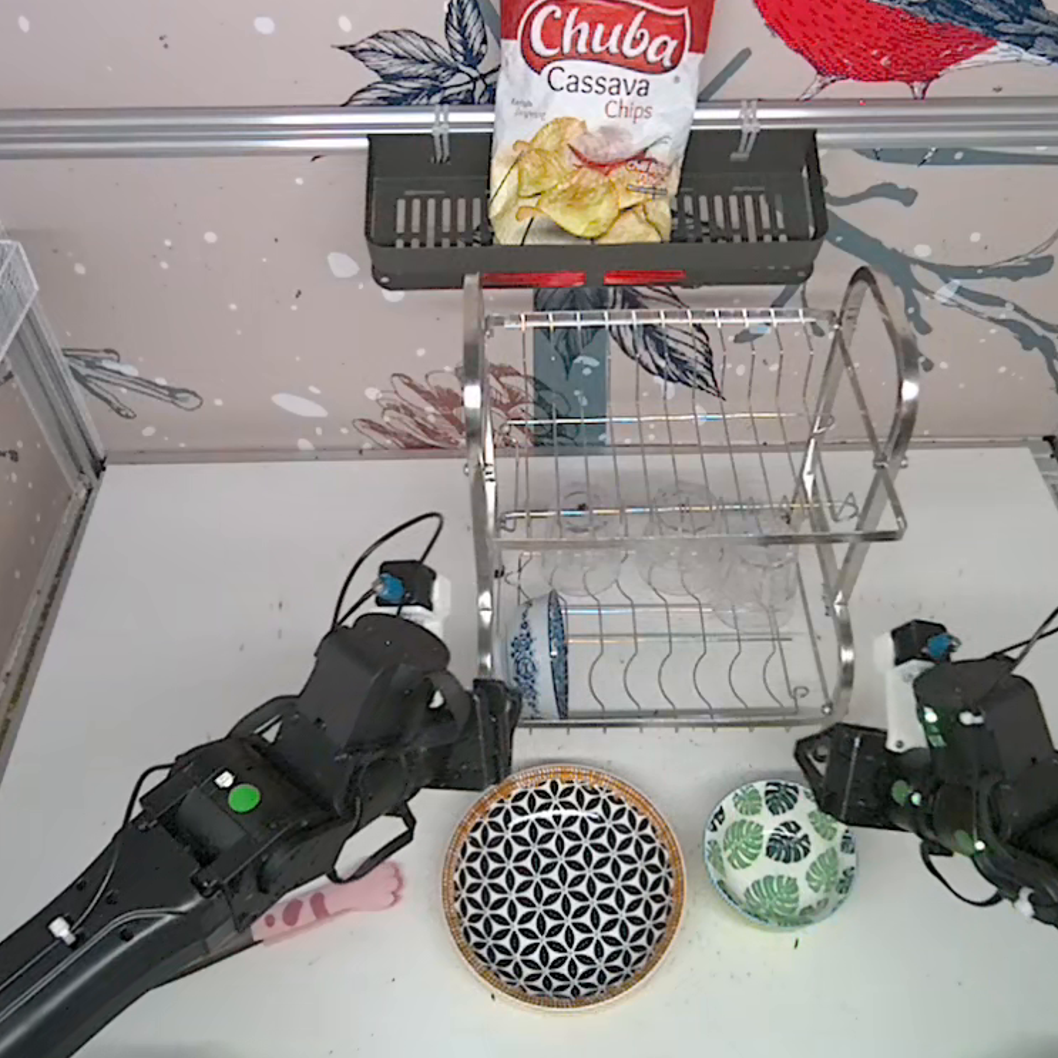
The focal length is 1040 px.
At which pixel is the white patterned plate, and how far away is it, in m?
(566, 886), 0.877 m
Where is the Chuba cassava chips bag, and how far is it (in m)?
(600, 49), 0.843 m
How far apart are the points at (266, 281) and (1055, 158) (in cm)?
79.8
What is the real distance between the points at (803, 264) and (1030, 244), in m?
0.312
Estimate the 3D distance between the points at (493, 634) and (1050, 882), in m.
0.478
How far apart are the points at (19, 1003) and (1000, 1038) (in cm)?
73.3
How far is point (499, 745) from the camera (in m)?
0.669
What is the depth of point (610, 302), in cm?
113.7
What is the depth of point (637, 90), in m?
0.856
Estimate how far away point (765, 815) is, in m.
0.879
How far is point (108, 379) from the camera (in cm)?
119.9
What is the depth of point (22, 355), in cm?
113.8
